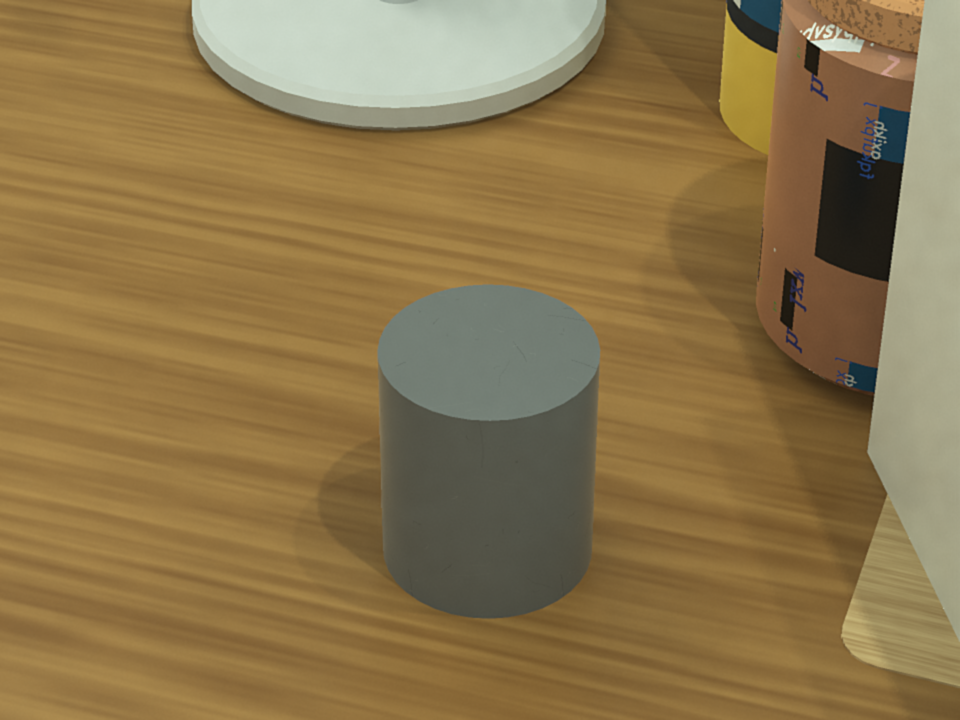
Between the point at 684,11 and the point at 17,641, which is at greater depth?
(A) the point at 684,11 (B) the point at 17,641
Answer: (A)
Report the point-to-point distance between the point at 241,243 and the cylinder at pixel 488,449.
(A) 39.6 cm (B) 5.1 cm (C) 10.1 cm (D) 20.0 cm
Answer: (D)
Is the cylinder at pixel 488,449 farther from the camera than the point at 241,243?
(A) No (B) Yes
Answer: (A)
